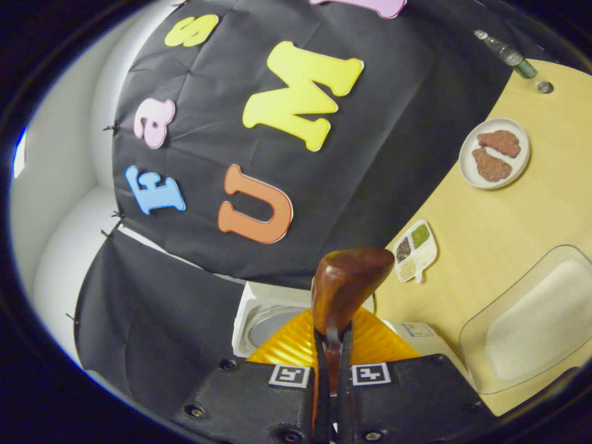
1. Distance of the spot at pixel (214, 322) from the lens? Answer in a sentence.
I'd say 973 millimeters.
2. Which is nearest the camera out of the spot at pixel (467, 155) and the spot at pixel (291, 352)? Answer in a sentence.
The closer one is the spot at pixel (291, 352).
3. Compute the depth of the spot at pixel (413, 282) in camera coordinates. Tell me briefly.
494 millimeters.
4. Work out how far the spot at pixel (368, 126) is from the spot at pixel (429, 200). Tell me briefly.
Roughly 312 millimeters in a straight line.
